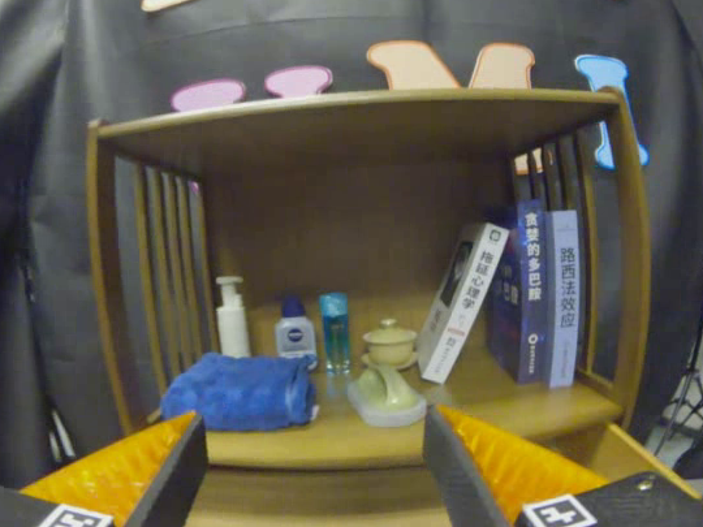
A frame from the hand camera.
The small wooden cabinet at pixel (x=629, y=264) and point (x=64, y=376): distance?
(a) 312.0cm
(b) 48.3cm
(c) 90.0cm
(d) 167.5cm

c

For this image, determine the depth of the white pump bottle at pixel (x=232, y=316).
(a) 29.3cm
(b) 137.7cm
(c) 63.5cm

c

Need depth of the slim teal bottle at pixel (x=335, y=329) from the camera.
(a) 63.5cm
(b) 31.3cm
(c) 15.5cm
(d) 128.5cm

a

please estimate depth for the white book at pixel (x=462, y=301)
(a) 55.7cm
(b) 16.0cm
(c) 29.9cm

a

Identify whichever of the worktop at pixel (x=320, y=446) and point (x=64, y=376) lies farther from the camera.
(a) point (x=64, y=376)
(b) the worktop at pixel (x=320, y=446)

a

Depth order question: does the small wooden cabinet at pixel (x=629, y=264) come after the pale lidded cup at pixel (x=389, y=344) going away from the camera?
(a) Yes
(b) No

b

